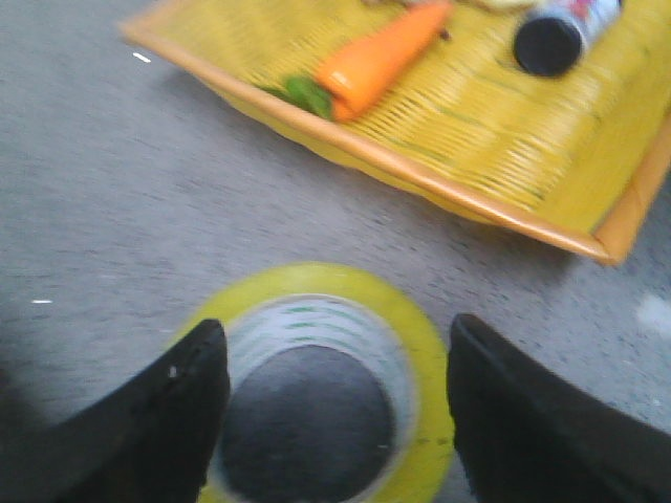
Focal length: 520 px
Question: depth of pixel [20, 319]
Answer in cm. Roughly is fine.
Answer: 26 cm

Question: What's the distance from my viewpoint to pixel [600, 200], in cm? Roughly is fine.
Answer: 24 cm

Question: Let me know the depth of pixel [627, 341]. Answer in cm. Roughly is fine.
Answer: 25 cm

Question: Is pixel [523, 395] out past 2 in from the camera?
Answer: yes

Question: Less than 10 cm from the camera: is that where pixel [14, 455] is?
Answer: yes

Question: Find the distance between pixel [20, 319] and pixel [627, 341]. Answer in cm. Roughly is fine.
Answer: 30 cm

